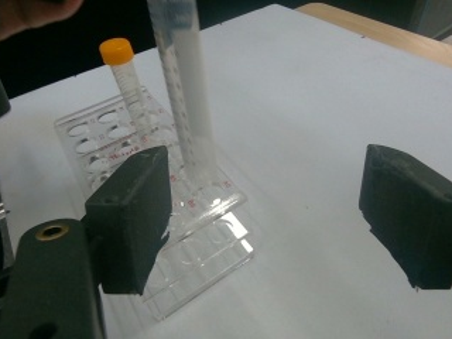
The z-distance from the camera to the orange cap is 8 in.
